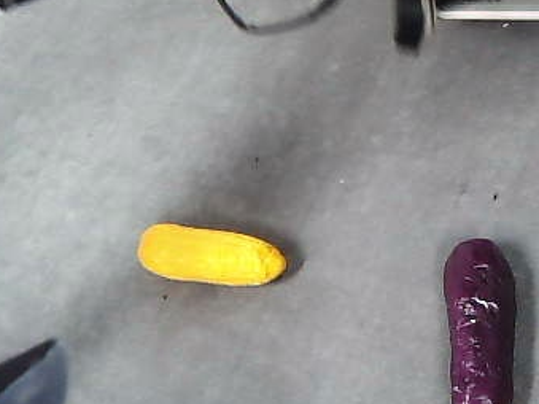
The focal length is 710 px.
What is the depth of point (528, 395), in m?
0.43
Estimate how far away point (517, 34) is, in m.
0.56
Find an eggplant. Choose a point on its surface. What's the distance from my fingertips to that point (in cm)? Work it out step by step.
Where the fingertips would meet: pixel (322, 357), depth ≈ 13.4 cm
Eggplant: pixel (477, 272), depth ≈ 43.8 cm
Forward = object depth − fingertip depth = 43.8 − 13.4 = 30.4 cm
Right of the fingertips ≈ 9.5 cm
Down from the fingertips ≈ 0.7 cm
Straight-line distance = √(forward² + right² + down²) = √(30.4² + 9.5² + 0.7²) = 31.9 cm
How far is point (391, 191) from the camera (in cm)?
54.1
